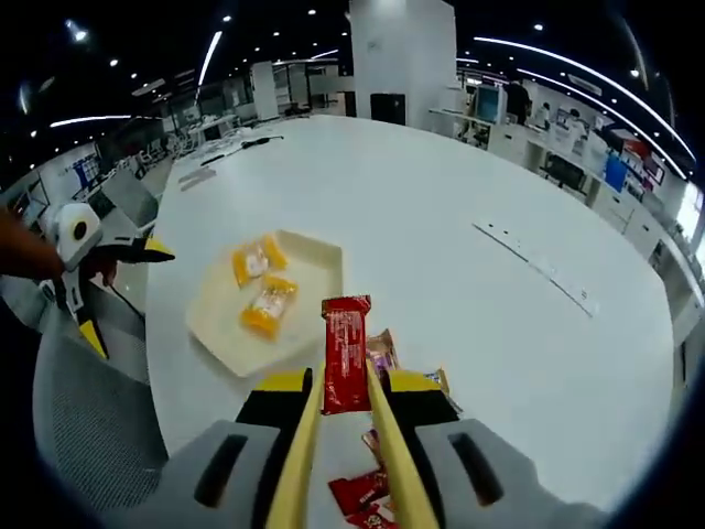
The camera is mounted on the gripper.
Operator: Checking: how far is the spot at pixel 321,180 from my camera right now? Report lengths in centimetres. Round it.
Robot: About 54 centimetres from the camera.
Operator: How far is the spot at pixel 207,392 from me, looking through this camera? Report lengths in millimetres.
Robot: Roughly 194 millimetres from the viewpoint.
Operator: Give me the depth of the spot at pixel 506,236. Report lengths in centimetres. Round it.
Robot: About 36 centimetres.
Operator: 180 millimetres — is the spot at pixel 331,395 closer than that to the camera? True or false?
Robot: True
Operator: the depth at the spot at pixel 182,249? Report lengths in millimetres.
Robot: About 382 millimetres from the camera.
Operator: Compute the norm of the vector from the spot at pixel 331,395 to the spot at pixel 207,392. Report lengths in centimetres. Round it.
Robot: It comes to 18 centimetres.
